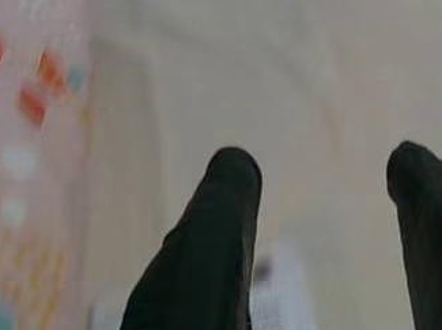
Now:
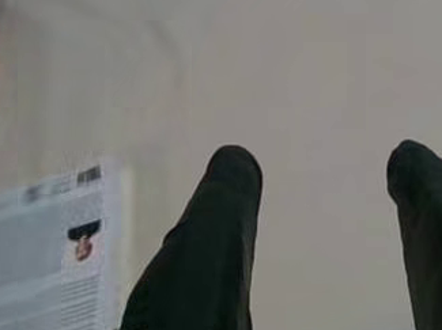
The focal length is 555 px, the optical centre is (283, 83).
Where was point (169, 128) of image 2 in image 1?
[344, 203]
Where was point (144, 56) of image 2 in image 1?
[285, 103]
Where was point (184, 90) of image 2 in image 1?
[348, 149]
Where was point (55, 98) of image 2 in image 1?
[181, 159]
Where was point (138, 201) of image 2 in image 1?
[330, 315]
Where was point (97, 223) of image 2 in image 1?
out of view
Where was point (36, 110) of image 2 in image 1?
[158, 176]
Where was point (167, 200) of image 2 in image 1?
[372, 313]
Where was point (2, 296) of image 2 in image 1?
out of view
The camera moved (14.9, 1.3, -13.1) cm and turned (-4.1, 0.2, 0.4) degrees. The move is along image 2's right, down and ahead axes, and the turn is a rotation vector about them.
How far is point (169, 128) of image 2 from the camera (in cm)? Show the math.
Same point in image 1: (344, 203)
Lens distortion: small
Without the rotation = (344, 203) rotated by (4.1, -0.2, -0.4) degrees = (342, 162)
Shift in x = 342 - 169 = 173 px
Pixels from centre = 342 - 283 = 59 px
Depth = (focal length × move right - pixels from centre × move ahead) / shift = (555 × 14.9 - 59 × (-13.1)) / 173 = (8269.5 - (-772.9)) / 173 = 9042.4 / 173 = 52.3 cm
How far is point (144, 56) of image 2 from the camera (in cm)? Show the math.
Same point in image 1: (285, 103)
Lens distortion: small
Without the rotation = (285, 103) rotated by (4.1, -0.2, -0.4) degrees = (283, 63)
Shift in x = 283 - 144 = 139 px
Pixels from centre = 283 - 283 = 0 px
Depth = (focal length × move right - pixels from centre × move ahead) / shift = (555 × 14.9 - 0 × (-13.1)) / 139 = (8269.5 - 0) / 139 = 8269.5 / 139 = 59.5 cm
